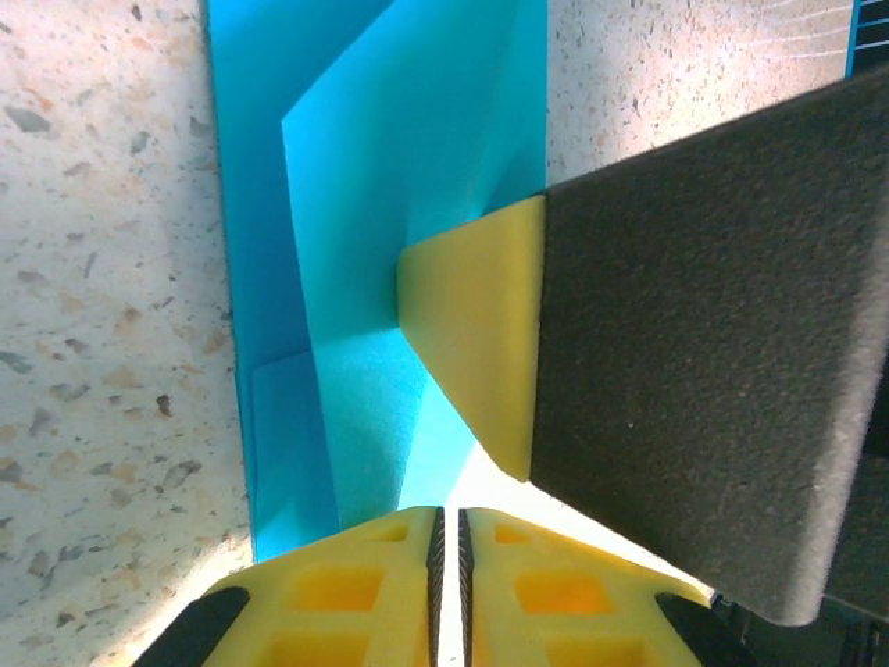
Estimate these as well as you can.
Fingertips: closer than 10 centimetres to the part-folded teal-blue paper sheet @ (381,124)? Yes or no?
yes
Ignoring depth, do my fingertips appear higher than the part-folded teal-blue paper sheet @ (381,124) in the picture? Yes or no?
no
